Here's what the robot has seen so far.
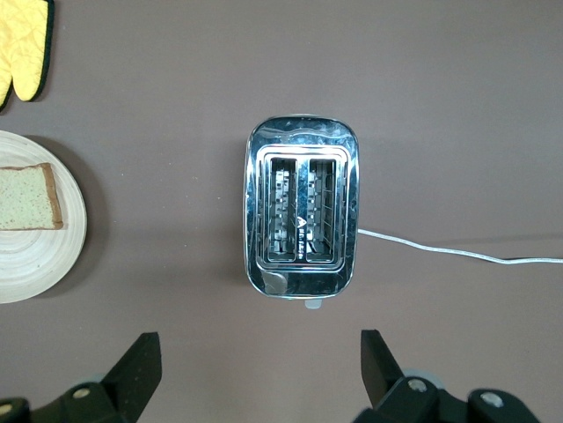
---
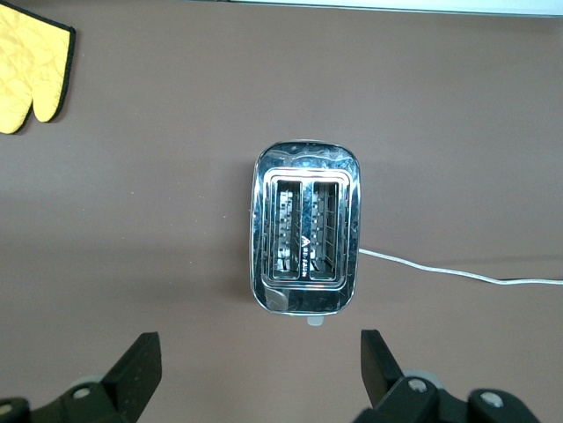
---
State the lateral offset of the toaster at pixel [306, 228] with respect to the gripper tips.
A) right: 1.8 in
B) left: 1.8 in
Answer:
A
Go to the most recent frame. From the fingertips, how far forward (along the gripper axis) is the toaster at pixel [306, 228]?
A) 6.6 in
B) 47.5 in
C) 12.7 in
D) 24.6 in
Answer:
C
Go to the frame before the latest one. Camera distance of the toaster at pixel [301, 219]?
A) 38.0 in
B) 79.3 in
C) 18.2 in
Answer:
C
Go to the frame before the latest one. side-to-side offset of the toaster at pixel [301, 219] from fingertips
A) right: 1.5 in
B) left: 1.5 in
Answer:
A
